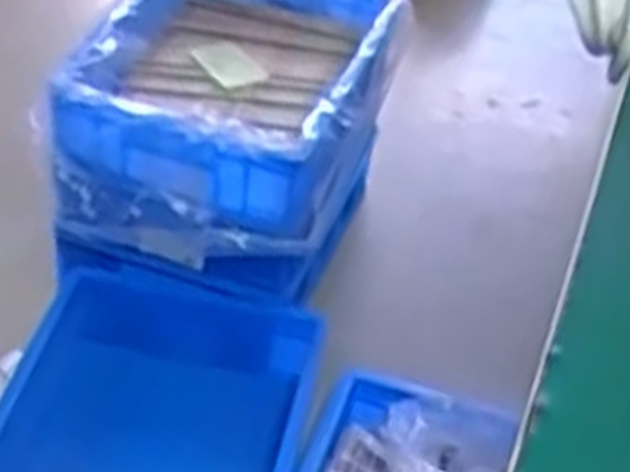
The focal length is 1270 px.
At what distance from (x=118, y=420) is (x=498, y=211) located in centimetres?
56.0

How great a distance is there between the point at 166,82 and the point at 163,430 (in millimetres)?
405

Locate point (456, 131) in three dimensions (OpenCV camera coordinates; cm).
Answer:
(20.3, -15.1, 182.0)

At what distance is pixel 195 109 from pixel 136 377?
33.7cm

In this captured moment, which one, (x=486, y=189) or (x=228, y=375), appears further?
(x=486, y=189)

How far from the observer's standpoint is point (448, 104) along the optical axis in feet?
6.013

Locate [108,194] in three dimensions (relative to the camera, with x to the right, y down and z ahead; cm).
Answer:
(-21.8, -4.3, 133.3)

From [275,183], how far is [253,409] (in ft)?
1.009

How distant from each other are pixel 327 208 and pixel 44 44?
2.921 ft

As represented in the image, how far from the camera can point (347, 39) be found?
4.768 feet

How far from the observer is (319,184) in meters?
1.307

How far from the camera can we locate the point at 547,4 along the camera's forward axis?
1.885 m

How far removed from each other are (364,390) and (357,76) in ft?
1.101

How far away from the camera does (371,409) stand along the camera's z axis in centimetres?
130.1

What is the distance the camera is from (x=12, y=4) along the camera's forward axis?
6.925 ft

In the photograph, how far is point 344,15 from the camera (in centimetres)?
147.0

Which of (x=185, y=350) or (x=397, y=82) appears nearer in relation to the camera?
(x=185, y=350)

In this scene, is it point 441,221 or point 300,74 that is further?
point 441,221

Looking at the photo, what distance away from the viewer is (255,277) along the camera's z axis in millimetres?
1379

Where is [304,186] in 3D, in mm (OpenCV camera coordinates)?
(-11, -49, 1266)

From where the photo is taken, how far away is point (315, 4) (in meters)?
1.471
